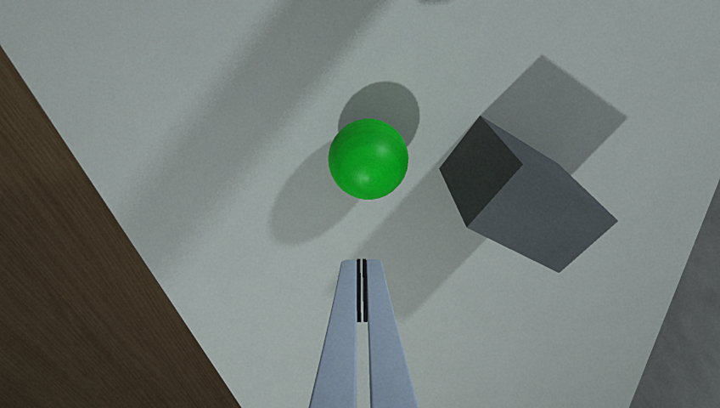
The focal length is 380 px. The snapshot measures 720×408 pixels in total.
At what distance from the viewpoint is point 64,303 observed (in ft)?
4.18

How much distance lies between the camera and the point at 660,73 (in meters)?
0.28

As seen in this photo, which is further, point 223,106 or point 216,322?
point 216,322

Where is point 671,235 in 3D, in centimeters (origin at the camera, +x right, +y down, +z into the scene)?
(29.5, 3.0, 36.1)

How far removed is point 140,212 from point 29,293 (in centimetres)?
131.7

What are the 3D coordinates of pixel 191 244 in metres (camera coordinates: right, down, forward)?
(-0.150, 0.036, 0.339)

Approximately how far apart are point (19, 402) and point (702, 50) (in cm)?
229.2

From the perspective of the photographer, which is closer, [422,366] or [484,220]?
[484,220]

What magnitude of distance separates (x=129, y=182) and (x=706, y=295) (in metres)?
0.85

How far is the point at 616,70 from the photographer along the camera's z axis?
0.27 m

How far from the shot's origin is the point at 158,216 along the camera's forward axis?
321 mm

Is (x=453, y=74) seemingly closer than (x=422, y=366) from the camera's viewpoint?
Yes

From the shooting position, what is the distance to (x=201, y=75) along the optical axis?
0.26m

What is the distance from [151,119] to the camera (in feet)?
0.90

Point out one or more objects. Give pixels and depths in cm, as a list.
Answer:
- ball [368,159]: 24.1 cm
- block [521,197]: 23.1 cm

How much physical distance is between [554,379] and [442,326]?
0.634 feet

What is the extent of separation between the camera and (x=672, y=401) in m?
0.77

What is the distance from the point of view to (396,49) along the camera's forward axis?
10.12 inches
